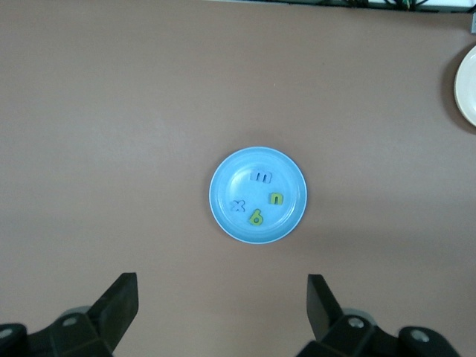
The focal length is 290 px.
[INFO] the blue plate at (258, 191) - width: 7.9 inches
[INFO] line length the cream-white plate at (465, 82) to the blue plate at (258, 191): 19.1 inches
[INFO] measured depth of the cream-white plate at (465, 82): 23.3 inches
